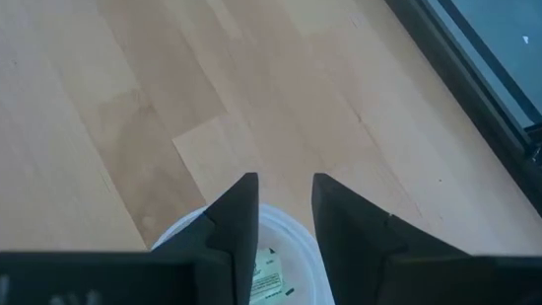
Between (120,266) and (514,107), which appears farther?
(514,107)

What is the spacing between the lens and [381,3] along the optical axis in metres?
0.31

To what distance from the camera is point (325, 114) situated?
0.26 m

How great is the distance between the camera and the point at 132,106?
0.730 ft

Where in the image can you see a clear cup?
[277, 271]

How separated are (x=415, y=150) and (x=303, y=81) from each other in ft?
0.36

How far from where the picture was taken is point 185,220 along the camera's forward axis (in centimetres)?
16.4

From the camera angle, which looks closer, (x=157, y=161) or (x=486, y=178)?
(x=157, y=161)

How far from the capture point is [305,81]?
263 mm

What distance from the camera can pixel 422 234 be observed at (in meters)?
0.07

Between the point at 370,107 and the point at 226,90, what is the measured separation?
120 millimetres

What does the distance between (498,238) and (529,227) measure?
0.03 m

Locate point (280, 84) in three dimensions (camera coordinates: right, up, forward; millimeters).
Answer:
(7, 55, 256)

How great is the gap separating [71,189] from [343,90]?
8.44 inches

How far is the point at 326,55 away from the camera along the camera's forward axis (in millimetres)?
275

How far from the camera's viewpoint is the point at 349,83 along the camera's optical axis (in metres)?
0.27

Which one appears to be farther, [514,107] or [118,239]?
[514,107]

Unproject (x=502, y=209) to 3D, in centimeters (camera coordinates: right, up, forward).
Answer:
(19.2, -4.7, 27.7)
